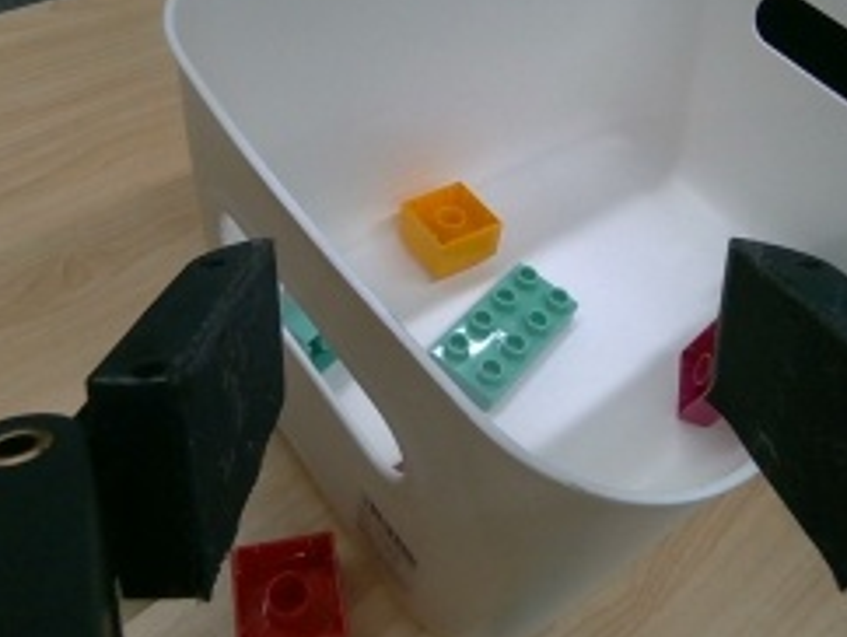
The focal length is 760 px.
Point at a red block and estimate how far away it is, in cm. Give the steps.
Location: (285, 572)
Edges: (235, 610), (342, 592)
Span in pixels = sqrt((342 - 235)**2 + (610 - 592)**2) = 109 px
True span ~ 3.2 cm
Distance = focal length * true span / span in pixels = 760 * 3.2 / 109 = 22.3 cm
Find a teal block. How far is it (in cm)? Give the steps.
Location: (491, 348)
Edges: (476, 303), (533, 360)
Span in pixels = sqrt((533 - 476)**2 + (360 - 303)**2) = 81 px
True span ~ 3.1 cm
Distance = focal length * true span / span in pixels = 760 * 3.1 / 81 = 29.1 cm
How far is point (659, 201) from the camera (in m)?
0.376
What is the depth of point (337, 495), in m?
0.234
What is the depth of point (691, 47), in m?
0.353
